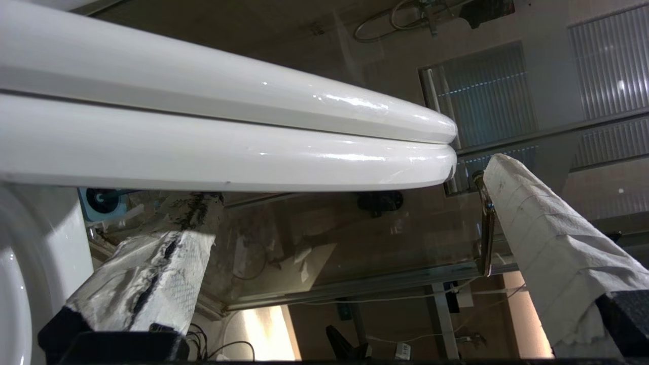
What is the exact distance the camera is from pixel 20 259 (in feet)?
1.342

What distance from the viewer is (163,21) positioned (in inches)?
28.41

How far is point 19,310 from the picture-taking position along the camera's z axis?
0.418 meters

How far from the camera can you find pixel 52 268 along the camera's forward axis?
1.357 ft

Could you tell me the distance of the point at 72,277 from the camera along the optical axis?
1.385 ft

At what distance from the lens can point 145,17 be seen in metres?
0.722

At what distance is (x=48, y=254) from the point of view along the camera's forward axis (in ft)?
1.351

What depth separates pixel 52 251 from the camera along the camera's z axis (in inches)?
16.30

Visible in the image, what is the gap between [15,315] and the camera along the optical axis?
1.368 feet
